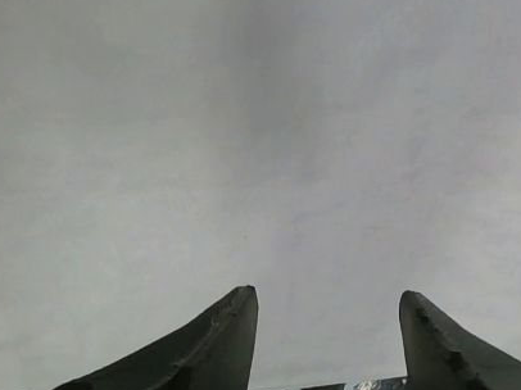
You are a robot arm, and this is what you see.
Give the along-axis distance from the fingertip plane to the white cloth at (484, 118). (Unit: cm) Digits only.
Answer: 9.8
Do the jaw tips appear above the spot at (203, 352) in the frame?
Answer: yes
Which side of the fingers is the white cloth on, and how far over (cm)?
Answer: right: 6.7
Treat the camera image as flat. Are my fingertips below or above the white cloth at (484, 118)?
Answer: below
